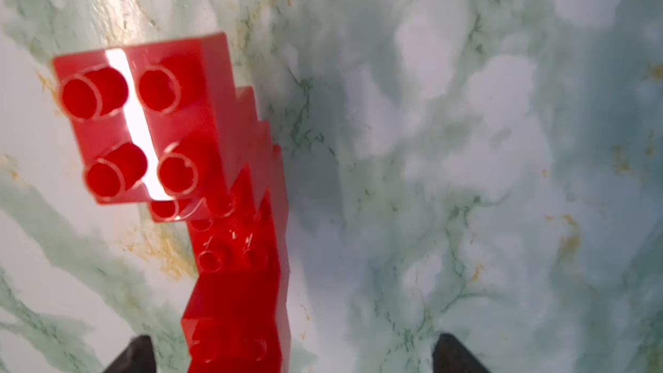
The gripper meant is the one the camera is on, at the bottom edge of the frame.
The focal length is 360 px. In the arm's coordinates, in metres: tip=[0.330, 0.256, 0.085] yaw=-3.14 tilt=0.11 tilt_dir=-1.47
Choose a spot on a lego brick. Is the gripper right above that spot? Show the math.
Lego brick: pixel (234, 316)
Where the gripper would land: (287, 285)
Offset right in the picture ≈ -0.016 m
Offset up in the picture ≈ -0.002 m
Picture right, in the arm's axes = (cos(yaw), sin(yaw)) = (cos(-3.14), sin(-3.14)) = (-1.000, -0.002)
Picture up, in the arm's axes = (-sin(yaw), cos(yaw)) = (0.002, -1.000)
Move = offset right × picture right + offset up × picture up = -0.016 × (-1.000, -0.002) + (-0.002) × (0.002, -1.000) = (0.016, 0.002) m
New position = tip + move = (0.330, 0.256) + (0.016, 0.002) = (0.346, 0.258) m
Distance to move = √(0.016² + 0.002²) = 0.016 m
Lined up (within 0.02 m)? 0.016 < 0.02, so yes
